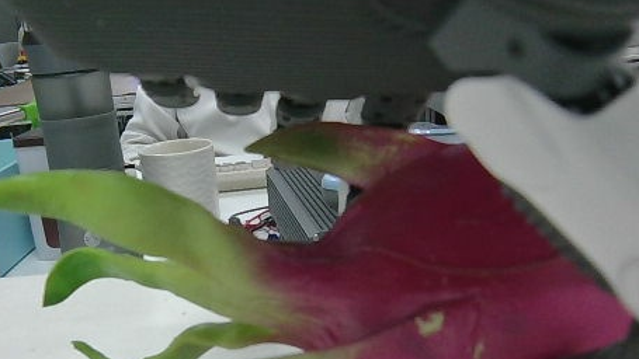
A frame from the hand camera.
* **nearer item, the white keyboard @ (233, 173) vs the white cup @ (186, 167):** The white cup.
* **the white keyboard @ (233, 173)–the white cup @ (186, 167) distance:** 188 mm.
